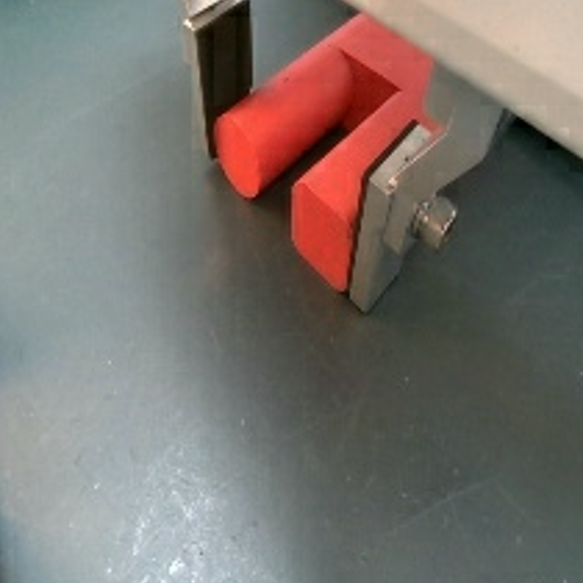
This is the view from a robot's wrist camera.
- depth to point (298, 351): 127 millimetres
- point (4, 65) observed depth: 194 millimetres
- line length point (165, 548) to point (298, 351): 52 millimetres
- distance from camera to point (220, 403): 119 millimetres
